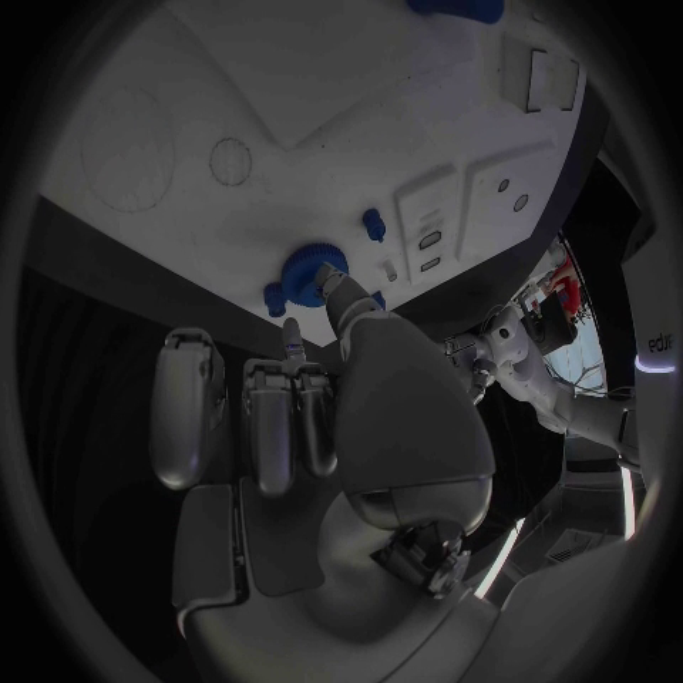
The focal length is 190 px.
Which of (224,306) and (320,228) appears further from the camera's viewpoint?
(224,306)

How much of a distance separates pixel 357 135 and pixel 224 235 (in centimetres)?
9.7

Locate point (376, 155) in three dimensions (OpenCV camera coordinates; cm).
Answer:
(2.4, -9.0, 9.4)

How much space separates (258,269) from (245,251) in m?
0.02

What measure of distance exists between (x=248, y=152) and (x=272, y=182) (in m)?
0.02

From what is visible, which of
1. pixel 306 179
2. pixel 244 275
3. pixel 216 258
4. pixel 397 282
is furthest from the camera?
pixel 397 282

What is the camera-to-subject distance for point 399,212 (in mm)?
129

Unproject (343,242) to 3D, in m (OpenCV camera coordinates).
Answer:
(0.005, -0.065, 0.149)

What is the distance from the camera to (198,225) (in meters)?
0.09

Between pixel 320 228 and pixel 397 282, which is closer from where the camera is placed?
pixel 320 228

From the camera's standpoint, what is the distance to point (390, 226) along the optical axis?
0.14 metres

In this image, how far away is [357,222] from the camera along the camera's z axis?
0.14 metres

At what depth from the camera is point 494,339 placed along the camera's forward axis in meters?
0.28

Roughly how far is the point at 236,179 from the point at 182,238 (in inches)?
2.01

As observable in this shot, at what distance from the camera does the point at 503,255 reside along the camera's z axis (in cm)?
22.5

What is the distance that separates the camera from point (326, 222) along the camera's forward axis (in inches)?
5.03

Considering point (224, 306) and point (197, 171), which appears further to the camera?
point (224, 306)

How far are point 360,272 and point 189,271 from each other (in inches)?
6.05

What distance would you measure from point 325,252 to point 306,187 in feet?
0.15

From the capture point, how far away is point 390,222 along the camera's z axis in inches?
5.54

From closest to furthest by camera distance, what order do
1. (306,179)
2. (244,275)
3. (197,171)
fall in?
(197,171)
(306,179)
(244,275)

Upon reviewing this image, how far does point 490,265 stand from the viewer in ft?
0.80

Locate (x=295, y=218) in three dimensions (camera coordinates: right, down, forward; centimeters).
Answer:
(-2.8, -6.6, 11.8)
